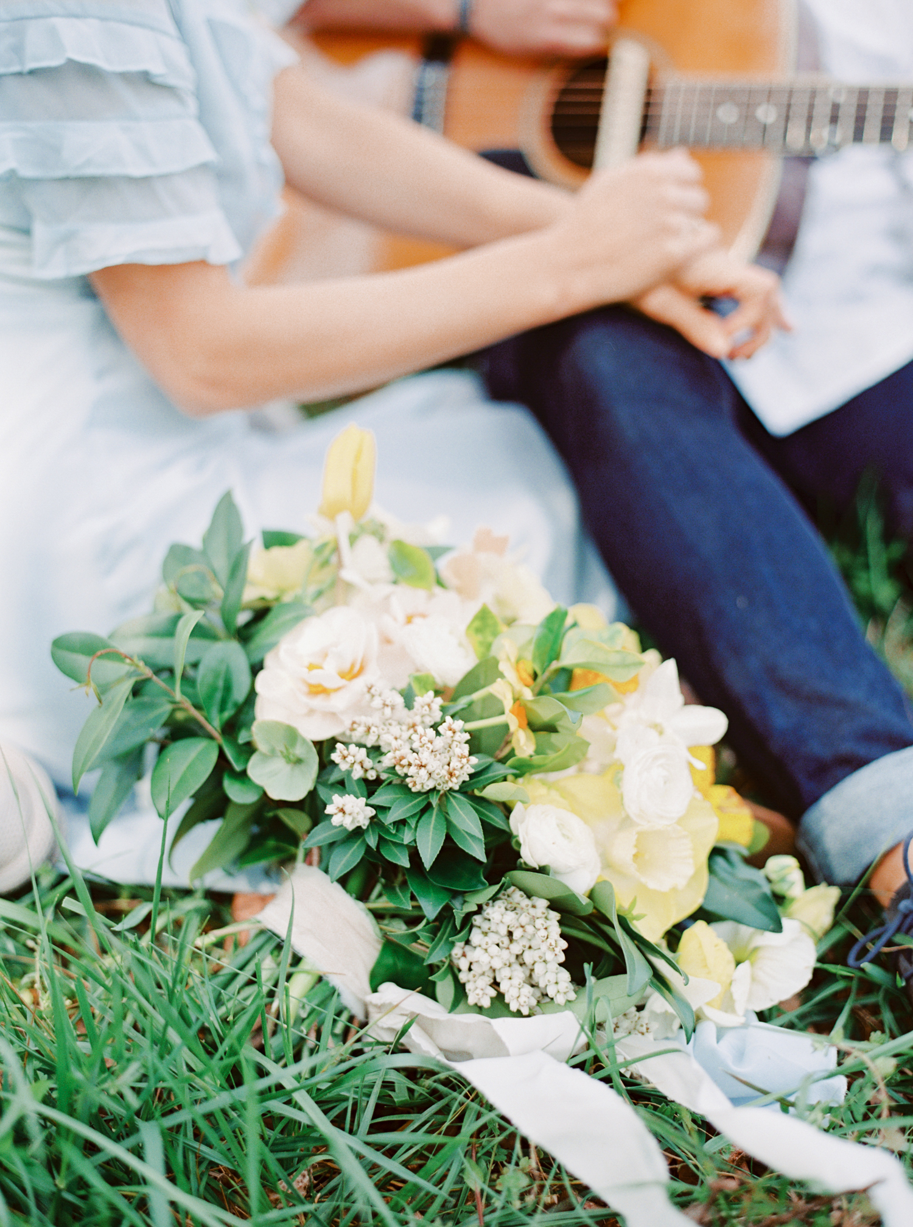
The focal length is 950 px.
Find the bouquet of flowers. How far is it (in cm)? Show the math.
Pixel: (445, 769)
Edges: (157, 604), (808, 966)
Apparent size = sqrt((808 - 157)^2 + (966 - 604)^2) = 745 px
Actual size ≈ 39.0 cm
Distance from the camera = focal length * actual size / apparent size = 950 * 39.0 / 745 = 49.7 cm
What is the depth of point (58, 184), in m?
0.53
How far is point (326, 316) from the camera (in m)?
0.61
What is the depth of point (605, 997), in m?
0.48
